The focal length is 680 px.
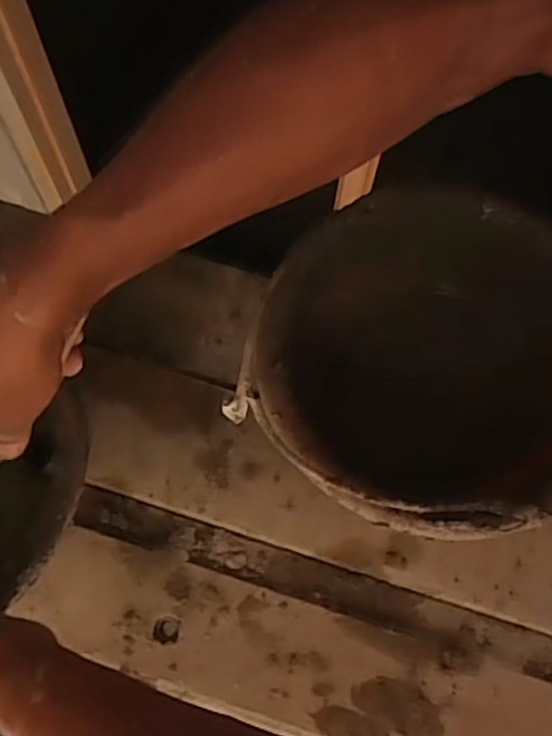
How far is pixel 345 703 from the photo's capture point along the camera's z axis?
1.702 ft

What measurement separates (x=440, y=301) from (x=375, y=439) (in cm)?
13.1

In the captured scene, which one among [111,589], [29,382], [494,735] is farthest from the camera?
[111,589]

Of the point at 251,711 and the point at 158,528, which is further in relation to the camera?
the point at 158,528

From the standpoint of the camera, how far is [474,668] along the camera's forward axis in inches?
20.98

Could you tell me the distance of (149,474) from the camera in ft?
1.88

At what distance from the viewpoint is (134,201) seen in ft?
0.94

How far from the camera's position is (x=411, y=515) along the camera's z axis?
0.41 m

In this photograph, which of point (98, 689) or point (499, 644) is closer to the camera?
point (98, 689)

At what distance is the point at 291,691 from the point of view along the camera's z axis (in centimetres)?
51.9

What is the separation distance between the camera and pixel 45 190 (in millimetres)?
1265

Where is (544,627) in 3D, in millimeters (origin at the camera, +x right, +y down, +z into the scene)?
(214, 206, 548)

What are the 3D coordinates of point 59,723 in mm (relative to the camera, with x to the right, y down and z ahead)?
(-95, 157, 306)

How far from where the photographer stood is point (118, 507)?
576mm

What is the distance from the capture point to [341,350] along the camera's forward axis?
56.2 cm

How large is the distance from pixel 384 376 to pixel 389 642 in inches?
8.34

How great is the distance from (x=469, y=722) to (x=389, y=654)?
7.3 cm

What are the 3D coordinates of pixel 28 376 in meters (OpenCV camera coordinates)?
(-0.115, 0.004, 0.319)

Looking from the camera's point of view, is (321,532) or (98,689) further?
(321,532)

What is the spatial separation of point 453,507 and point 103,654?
0.31 metres

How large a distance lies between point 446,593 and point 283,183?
0.39m

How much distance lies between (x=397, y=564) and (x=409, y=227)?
26.7cm

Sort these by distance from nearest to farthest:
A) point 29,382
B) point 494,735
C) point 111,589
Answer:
1. point 29,382
2. point 494,735
3. point 111,589
